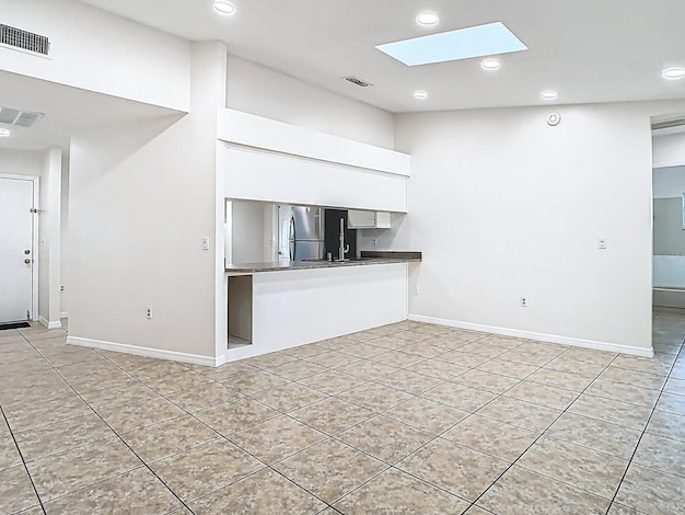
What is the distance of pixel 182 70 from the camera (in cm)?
396

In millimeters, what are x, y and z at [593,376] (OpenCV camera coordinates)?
(2244, 1060, 3870)

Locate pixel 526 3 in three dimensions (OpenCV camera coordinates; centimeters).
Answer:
(121, -167, 284)

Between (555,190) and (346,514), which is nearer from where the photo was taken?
(346,514)

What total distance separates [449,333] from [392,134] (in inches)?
115

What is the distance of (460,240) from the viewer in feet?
19.0

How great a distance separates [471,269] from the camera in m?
5.70

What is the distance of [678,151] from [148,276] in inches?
250

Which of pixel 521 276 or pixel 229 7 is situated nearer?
pixel 229 7

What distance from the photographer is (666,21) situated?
292 centimetres

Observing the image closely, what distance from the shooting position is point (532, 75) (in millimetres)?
4104

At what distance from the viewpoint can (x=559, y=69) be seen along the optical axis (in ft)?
12.8

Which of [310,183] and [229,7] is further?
[310,183]

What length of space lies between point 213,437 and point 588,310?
426cm

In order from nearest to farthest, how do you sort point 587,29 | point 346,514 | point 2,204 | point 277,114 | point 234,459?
point 346,514
point 234,459
point 587,29
point 277,114
point 2,204

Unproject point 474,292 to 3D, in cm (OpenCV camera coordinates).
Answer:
(173, 45, 568)

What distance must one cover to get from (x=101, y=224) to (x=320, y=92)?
2.85 m

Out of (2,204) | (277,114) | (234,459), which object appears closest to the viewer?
(234,459)

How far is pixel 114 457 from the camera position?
236cm

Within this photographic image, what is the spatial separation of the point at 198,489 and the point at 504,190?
15.6 ft

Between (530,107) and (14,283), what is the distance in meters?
7.35

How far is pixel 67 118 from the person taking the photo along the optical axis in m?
4.23

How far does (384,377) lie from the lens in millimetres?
3764
